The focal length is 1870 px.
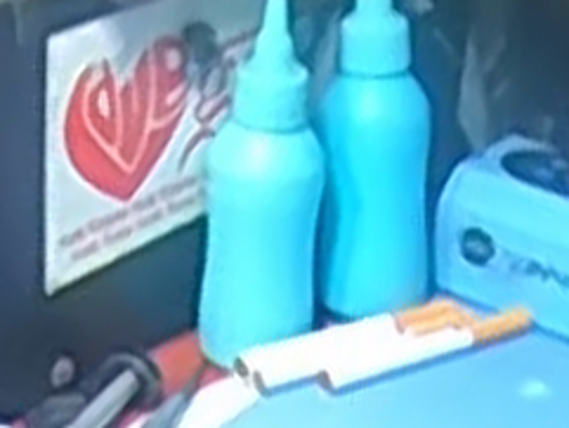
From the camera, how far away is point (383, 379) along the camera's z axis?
56.4cm

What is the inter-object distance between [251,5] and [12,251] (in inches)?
3.92

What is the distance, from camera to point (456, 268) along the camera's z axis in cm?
61.5

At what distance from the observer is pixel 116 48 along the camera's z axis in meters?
0.520

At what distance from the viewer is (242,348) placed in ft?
1.899

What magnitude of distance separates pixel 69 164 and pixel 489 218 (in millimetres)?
154

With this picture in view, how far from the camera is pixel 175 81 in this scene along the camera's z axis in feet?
1.783

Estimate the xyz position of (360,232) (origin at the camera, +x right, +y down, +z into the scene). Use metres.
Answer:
(0.024, 0.006, 0.590)

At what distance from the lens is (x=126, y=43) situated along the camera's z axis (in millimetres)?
525

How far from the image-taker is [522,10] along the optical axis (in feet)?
2.990

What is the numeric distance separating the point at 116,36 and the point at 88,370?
0.330ft

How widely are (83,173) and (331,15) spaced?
0.106 meters

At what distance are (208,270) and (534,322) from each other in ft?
0.356

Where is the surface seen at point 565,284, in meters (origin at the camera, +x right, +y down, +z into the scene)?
(0.090, 0.023, 0.597)

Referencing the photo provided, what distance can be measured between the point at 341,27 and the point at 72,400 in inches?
5.56

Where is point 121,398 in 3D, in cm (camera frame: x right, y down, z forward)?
(-4.6, 5.2, 53.3)

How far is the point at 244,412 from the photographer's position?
1.780 feet

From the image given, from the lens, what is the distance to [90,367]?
55.1 centimetres
